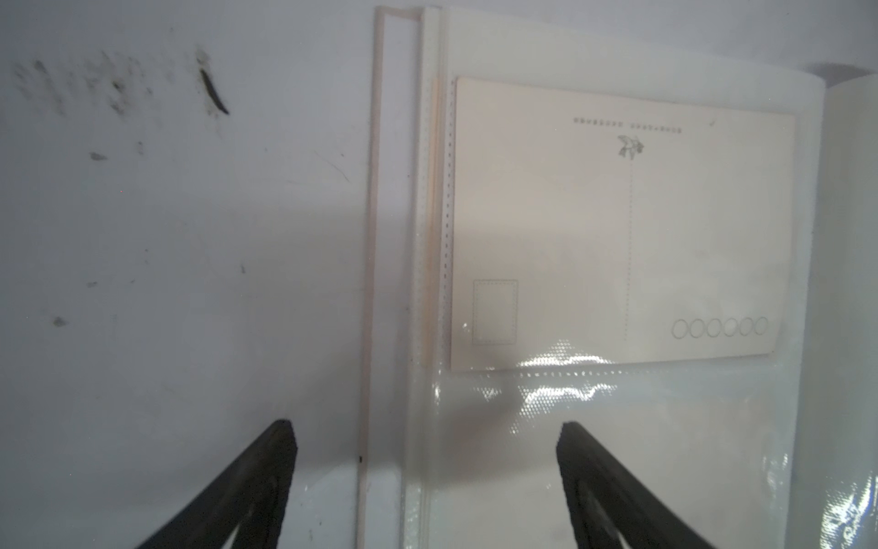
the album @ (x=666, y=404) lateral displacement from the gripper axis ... right: 0.093 m
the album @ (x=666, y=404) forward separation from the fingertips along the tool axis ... 0.025 m
